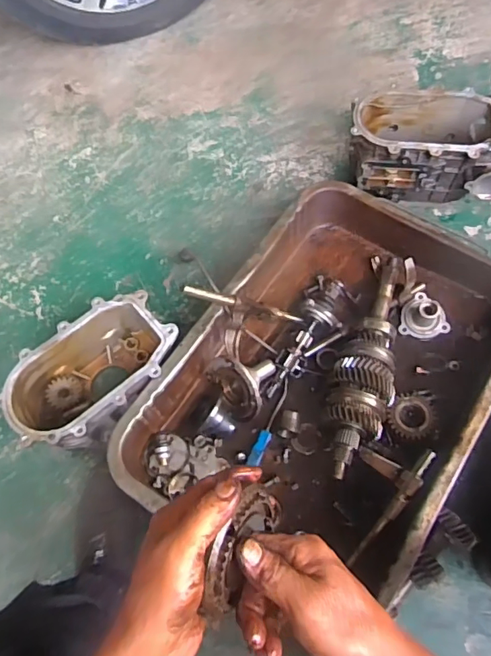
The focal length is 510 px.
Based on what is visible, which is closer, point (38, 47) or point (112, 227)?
point (112, 227)

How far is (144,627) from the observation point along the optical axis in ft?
0.997

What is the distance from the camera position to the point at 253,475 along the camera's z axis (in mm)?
393

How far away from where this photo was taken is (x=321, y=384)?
86.5cm

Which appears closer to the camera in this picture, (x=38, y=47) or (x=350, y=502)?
(x=350, y=502)

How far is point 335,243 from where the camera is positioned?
0.971 m

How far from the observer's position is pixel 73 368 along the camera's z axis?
0.851m

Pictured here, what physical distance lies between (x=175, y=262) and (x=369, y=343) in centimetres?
40.5

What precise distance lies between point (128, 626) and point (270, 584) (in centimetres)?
9.1

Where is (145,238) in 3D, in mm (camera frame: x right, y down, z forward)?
(-199, -177, 1021)

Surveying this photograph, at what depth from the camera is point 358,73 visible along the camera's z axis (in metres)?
1.268

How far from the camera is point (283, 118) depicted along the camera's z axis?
1.164 m

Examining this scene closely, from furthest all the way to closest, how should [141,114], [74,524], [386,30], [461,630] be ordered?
1. [386,30]
2. [141,114]
3. [74,524]
4. [461,630]

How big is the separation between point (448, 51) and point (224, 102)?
561 millimetres

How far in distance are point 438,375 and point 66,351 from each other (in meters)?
0.618

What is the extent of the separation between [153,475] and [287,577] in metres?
0.517

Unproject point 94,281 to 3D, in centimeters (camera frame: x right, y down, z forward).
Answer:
(-28.8, -8.8, 97.9)

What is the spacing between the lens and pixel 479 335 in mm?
879

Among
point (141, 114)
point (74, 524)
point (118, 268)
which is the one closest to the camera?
point (74, 524)

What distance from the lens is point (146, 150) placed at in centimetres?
113.9

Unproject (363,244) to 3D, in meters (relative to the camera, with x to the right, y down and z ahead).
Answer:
(0.224, -0.157, 0.971)

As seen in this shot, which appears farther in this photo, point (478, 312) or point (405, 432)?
point (478, 312)

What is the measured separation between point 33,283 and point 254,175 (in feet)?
1.620
